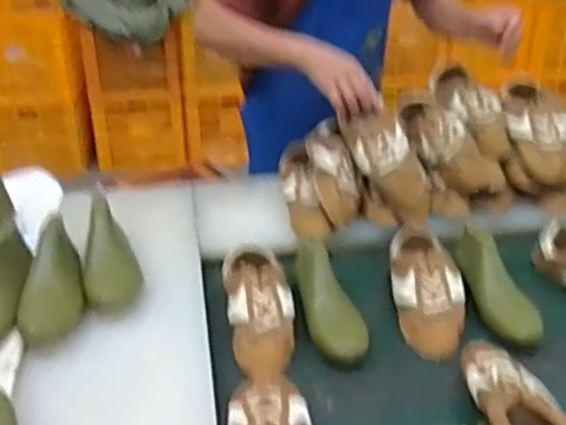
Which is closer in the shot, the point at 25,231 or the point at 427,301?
the point at 427,301

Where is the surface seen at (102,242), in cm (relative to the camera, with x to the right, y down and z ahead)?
(-27.7, 4.6, 107.2)

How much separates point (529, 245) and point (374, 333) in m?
0.397

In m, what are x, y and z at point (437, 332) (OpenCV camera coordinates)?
(0.222, 0.171, 0.983)

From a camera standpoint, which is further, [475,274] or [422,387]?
[475,274]

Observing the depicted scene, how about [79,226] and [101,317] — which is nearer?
[101,317]

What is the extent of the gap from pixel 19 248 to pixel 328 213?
0.498m

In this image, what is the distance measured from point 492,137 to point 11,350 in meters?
0.859

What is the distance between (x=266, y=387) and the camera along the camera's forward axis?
2.790 ft

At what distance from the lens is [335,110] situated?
1258 millimetres

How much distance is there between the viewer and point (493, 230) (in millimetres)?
1303

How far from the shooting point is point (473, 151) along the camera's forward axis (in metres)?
1.193

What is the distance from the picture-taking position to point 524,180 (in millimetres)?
1261

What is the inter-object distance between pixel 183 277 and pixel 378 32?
70.4 centimetres

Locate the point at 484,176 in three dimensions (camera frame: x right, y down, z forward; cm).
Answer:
(35.0, -6.3, 118.8)

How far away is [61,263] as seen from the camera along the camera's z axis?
3.272ft

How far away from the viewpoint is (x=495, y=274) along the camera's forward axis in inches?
41.64

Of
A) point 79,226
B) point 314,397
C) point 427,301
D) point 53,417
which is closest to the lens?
point 53,417

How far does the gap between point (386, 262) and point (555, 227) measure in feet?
0.978

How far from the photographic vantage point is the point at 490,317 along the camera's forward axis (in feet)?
3.311

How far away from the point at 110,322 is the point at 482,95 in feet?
2.543

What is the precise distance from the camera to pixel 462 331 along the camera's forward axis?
1001mm

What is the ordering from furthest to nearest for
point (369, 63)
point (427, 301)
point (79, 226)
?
point (369, 63)
point (79, 226)
point (427, 301)
